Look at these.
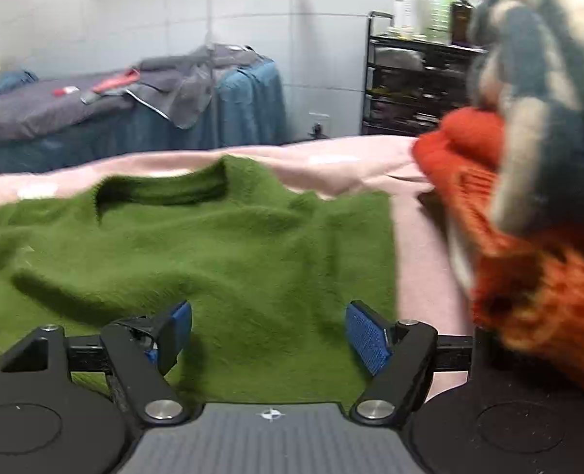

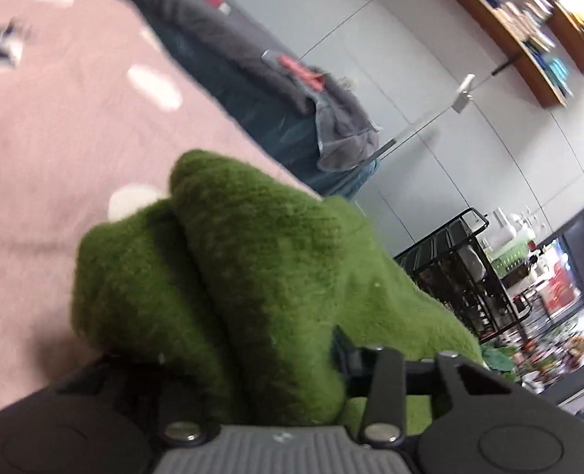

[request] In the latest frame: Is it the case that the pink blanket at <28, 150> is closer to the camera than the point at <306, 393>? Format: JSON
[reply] {"result": false}
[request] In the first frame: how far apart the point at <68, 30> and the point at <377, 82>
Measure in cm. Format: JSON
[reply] {"result_cm": 171.7}
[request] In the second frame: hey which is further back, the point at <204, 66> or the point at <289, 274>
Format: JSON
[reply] {"result": "point at <204, 66>"}
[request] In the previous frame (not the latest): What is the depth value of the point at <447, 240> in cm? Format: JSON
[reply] {"result_cm": 21.5}
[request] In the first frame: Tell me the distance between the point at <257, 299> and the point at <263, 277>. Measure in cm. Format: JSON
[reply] {"result_cm": 1.7}
